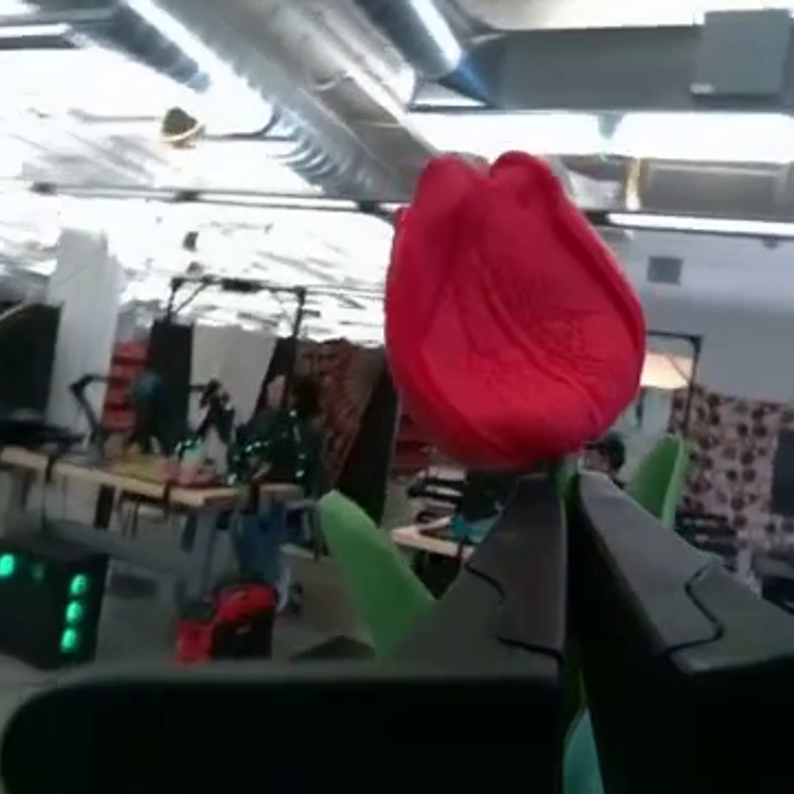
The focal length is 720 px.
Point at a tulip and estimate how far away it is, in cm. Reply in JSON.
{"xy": [514, 309], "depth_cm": 10.5}
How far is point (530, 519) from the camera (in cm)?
8.8
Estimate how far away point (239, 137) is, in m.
3.833
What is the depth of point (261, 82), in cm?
330.3
